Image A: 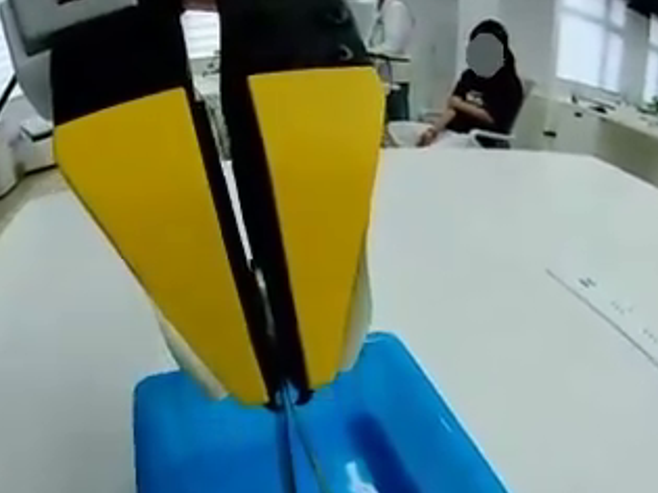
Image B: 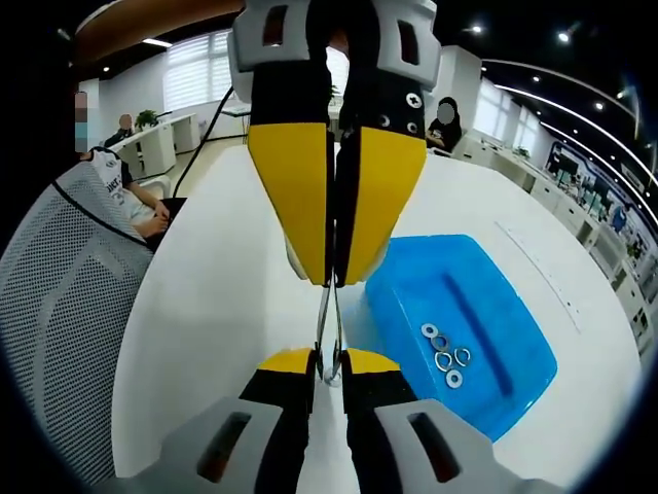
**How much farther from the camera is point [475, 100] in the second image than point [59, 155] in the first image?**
276.9 cm

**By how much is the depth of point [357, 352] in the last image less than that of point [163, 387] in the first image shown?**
7.5 cm

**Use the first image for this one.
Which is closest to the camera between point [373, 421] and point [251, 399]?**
point [251, 399]

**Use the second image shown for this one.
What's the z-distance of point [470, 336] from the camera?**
about 15.9 cm

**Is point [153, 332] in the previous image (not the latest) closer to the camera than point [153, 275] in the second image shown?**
no

